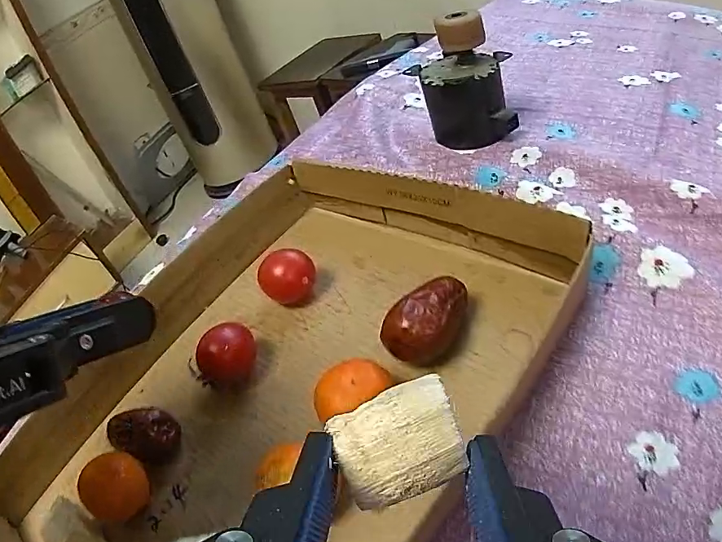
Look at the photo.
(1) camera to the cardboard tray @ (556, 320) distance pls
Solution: 18.5 cm
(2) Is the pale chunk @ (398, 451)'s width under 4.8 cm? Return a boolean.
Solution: True
